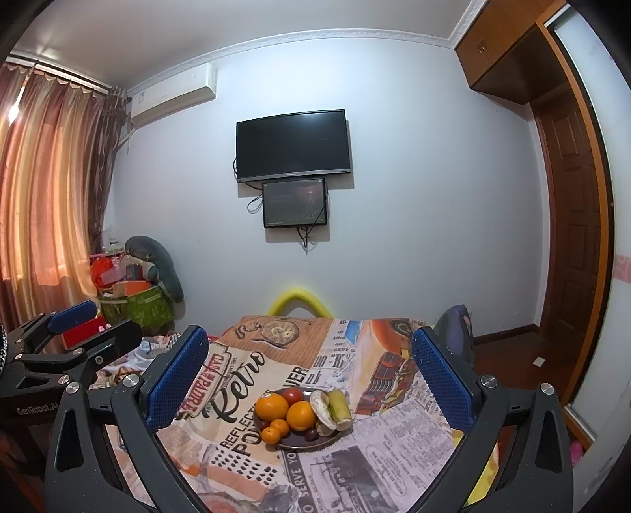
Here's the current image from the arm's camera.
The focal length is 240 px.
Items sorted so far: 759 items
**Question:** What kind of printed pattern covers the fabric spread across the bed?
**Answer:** A newspaper-style print with text and pictures

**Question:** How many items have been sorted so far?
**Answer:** 759 items

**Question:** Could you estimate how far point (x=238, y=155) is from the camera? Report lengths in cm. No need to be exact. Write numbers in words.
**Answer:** One hundred forty-four centimetres.

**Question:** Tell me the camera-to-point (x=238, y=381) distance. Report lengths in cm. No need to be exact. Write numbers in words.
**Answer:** Fifty-five centimetres.

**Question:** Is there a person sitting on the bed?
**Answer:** No, nobody is there

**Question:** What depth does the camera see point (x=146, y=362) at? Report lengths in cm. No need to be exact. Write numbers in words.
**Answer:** Sixty-nine centimetres.

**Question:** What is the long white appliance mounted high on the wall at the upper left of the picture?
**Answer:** An air conditioner

